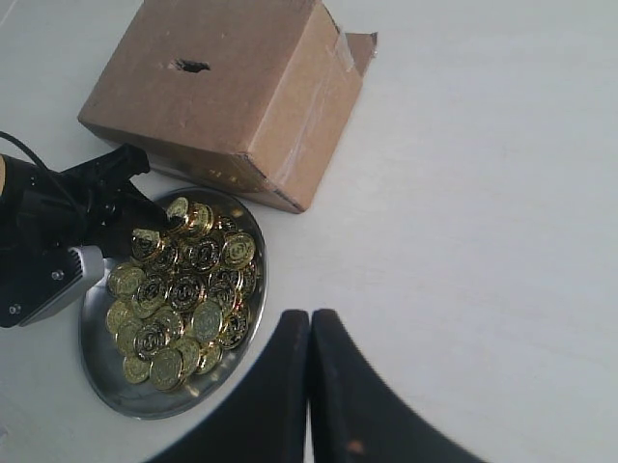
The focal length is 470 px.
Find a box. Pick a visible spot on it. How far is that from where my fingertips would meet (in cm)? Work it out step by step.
Where the fingertips would meet: pixel (305, 339), depth ≈ 12.0 cm
Box: pixel (235, 92), depth ≈ 35.2 cm
Ahead = object depth - fingertip depth = 35.2 - 12.0 = 23.2 cm
Right of the fingertips ≈ -5.3 cm
Down from the fingertips ≈ -12.1 cm
Straight-line distance = sqrt(ahead^2 + right^2 + down^2) = sqrt(23.2^2 + (-5.3)^2 + (-12.1)^2) = 26.7 cm
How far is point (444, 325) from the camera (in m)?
0.33
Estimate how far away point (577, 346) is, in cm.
29.6
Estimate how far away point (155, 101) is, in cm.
38.6
